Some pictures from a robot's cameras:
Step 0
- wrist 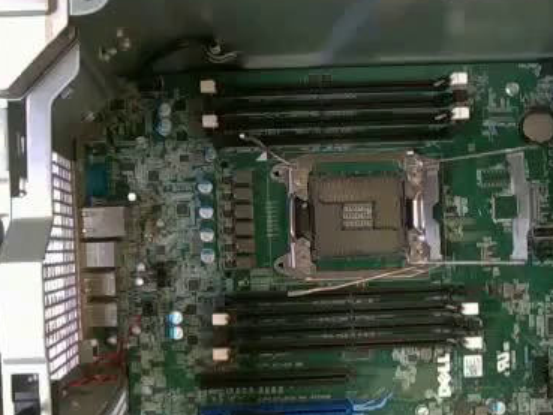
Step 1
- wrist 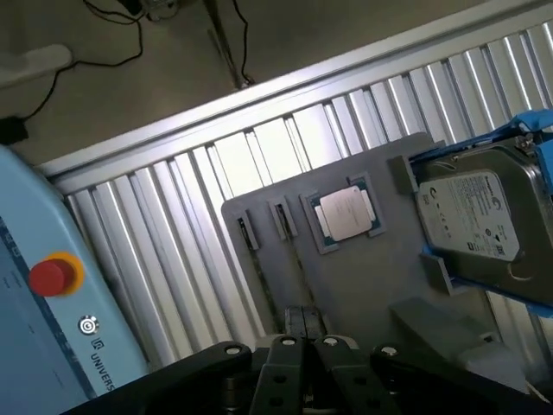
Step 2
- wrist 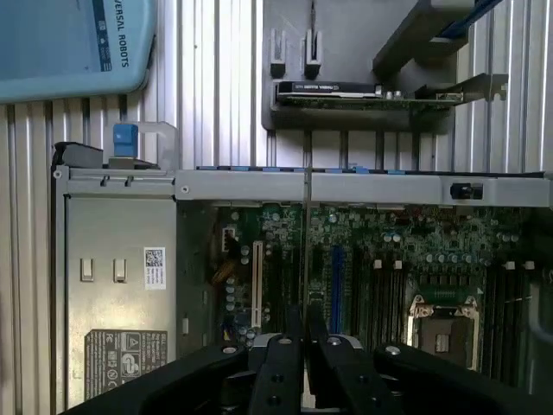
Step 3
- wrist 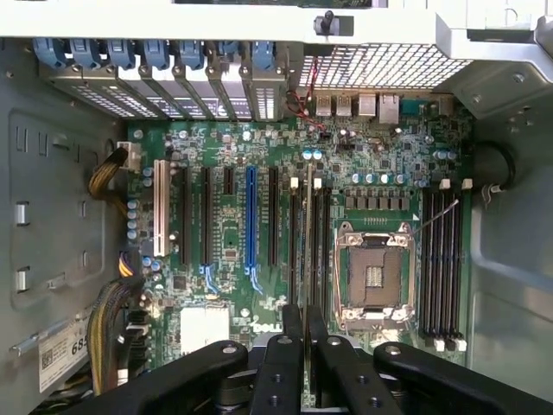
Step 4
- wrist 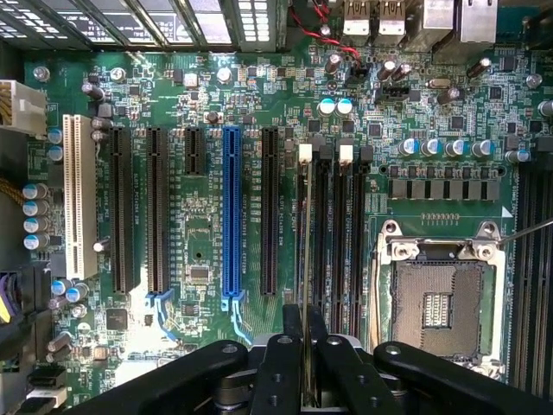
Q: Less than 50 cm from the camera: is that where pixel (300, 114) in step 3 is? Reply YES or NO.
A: YES
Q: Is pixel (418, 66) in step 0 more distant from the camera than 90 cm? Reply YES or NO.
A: NO
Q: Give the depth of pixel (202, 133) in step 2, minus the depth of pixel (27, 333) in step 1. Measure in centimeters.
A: 7.5 cm
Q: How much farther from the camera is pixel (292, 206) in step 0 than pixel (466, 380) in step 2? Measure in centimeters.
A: 27.5 cm
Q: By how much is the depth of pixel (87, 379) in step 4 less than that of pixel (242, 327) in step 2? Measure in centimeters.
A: 15.5 cm
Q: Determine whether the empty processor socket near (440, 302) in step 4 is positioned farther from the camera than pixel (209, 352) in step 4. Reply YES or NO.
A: YES
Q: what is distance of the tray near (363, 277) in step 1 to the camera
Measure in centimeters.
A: 31.8 cm
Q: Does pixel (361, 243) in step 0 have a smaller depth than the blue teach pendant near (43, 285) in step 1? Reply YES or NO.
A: NO
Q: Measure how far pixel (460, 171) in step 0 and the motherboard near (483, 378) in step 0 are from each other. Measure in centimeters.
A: 12.7 cm
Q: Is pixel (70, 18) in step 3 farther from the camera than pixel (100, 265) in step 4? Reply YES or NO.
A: NO
